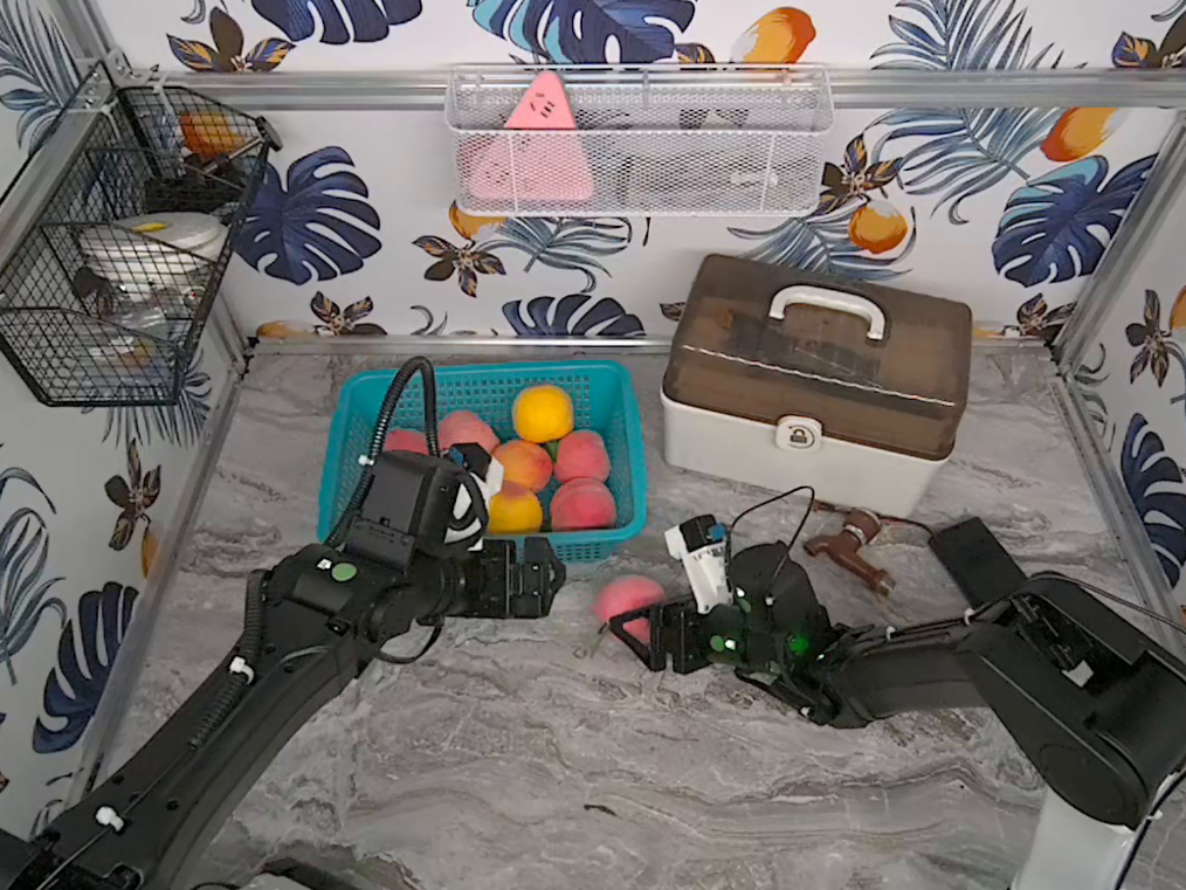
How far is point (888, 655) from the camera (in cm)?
64.4
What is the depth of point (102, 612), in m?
0.962
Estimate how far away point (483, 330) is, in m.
1.277
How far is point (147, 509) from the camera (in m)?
1.059
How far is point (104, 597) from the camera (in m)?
0.963
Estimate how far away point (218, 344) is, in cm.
122.7
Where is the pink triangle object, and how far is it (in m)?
(547, 164), 0.890 m
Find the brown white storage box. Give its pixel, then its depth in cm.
(841, 386), 91.3 cm
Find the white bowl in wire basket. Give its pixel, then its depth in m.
(164, 259), 0.814 m
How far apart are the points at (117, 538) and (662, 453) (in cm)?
64.0
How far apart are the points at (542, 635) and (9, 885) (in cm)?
59.9
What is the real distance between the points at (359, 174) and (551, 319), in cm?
33.0
